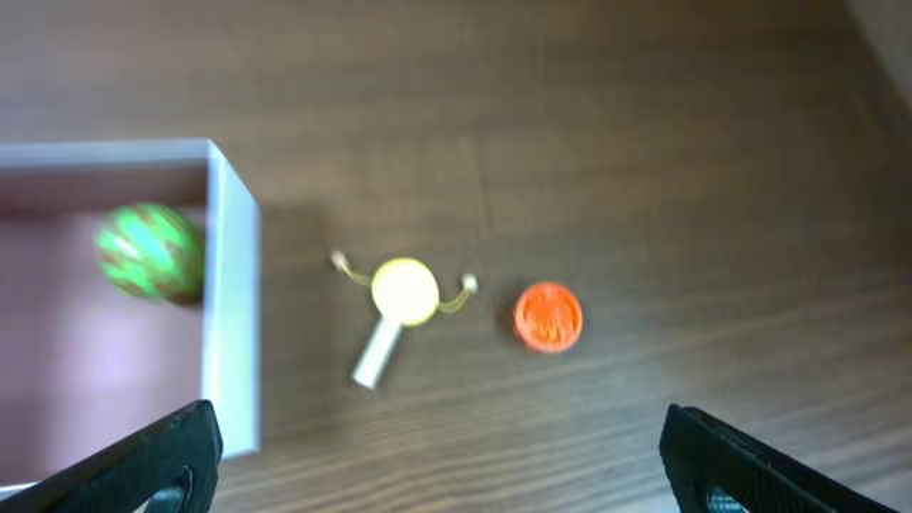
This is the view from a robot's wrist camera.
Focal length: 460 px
- true width of the orange toy: 2.0 inches
- front-most of the orange toy, the green ball: the green ball
